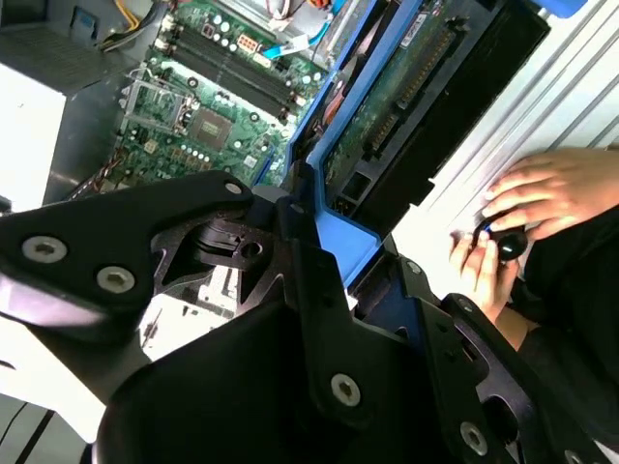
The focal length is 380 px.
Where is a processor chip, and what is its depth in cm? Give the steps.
Location: (211, 128)
Edges: (194, 121), (227, 137)
Apparent size = √((227 − 194)² + (137 − 121)²) = 37 px
Actual size ≈ 4.0 cm
Distance = focal length × actual size / apparent size = 380 × 4.0 / 37 = 41.1 cm
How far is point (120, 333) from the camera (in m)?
0.067
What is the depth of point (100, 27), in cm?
39.2
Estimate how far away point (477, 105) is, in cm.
11.4
